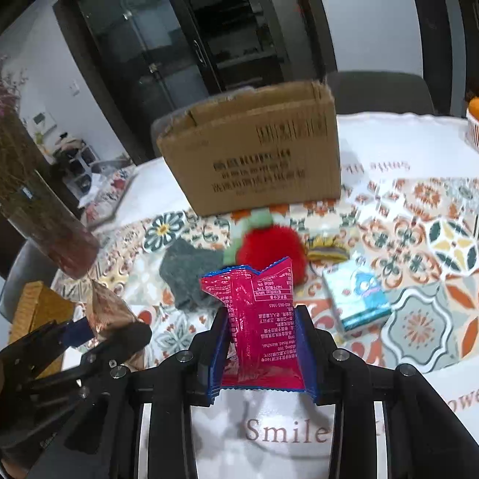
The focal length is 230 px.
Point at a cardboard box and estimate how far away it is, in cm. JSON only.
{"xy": [262, 147], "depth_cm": 25.7}
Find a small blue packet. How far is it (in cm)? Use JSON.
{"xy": [360, 303], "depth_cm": 19.9}
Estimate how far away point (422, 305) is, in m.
0.201
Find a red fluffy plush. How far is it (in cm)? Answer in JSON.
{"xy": [272, 243], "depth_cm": 23.0}
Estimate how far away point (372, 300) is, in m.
0.197
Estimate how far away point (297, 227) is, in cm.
31.1
